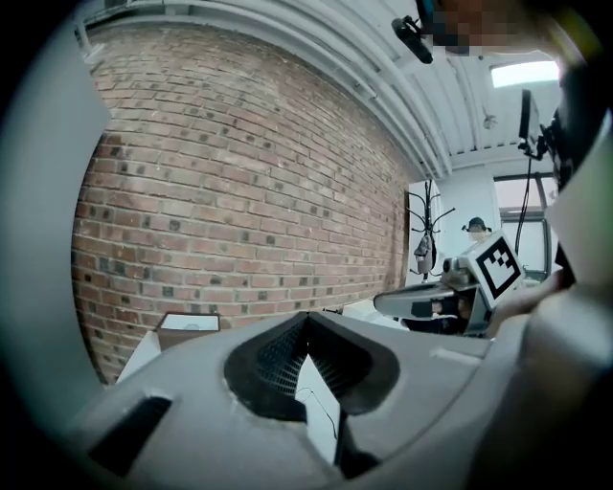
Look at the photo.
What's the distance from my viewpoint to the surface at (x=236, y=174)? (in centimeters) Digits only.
50.3
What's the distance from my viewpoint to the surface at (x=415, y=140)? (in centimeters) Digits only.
131.8
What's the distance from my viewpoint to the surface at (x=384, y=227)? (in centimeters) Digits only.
109.3
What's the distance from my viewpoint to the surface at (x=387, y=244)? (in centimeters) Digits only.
112.5
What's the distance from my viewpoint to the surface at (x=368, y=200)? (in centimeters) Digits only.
96.6
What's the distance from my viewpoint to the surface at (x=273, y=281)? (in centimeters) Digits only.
59.6
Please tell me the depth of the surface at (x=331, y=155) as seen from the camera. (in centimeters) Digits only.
77.3
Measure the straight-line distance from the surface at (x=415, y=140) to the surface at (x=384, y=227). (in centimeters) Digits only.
136.5
